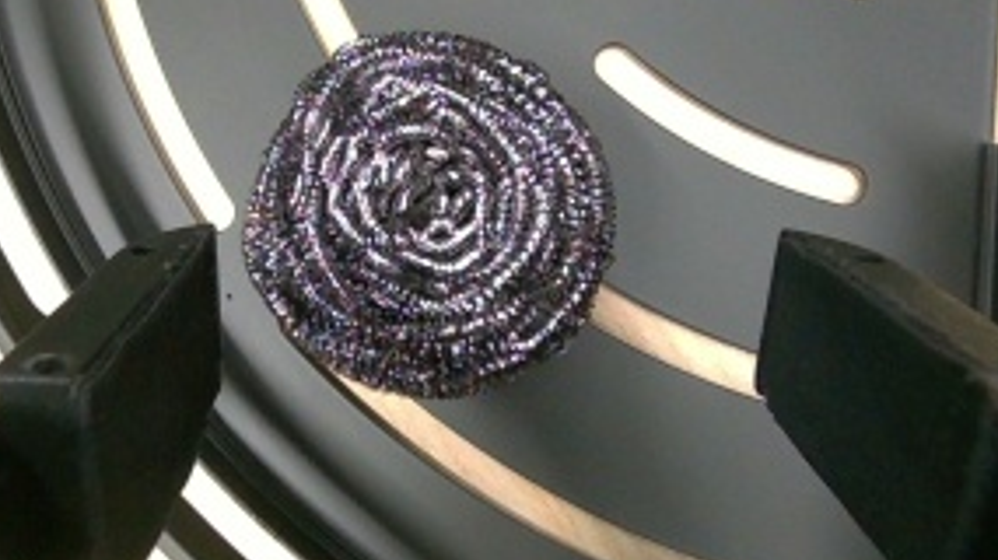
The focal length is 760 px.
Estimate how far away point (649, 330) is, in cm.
14.7
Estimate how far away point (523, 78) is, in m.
0.117
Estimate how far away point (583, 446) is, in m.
0.146
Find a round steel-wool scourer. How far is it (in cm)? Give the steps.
Location: (428, 236)
Opposite edges: (365, 384), (501, 54)
Apparent span = √((501 − 365)² + (384 − 54)²) = 357 px
Physical span ≈ 5.5 cm
Depth = focal length × physical span ÷ apparent span = 760 × 5.5 ÷ 357 = 11.7 cm
